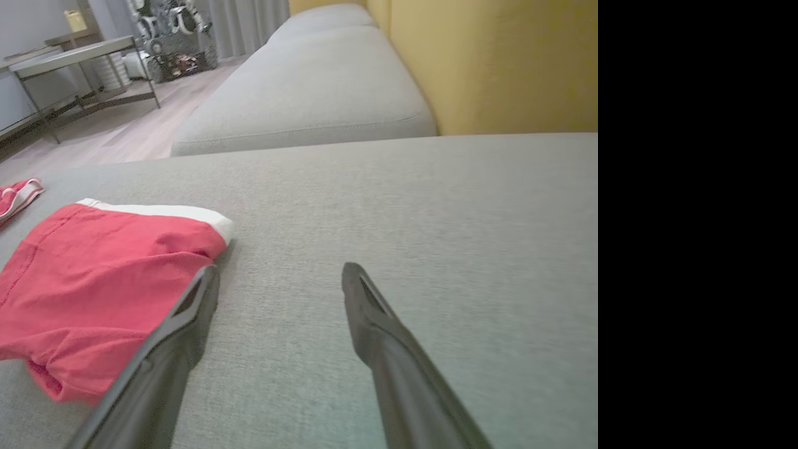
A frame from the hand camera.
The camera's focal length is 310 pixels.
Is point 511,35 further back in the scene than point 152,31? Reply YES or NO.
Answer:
NO
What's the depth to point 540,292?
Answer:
20.2 cm
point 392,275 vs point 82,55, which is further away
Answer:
Point 82,55
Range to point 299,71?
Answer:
82.6 cm
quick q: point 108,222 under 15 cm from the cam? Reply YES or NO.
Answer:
NO
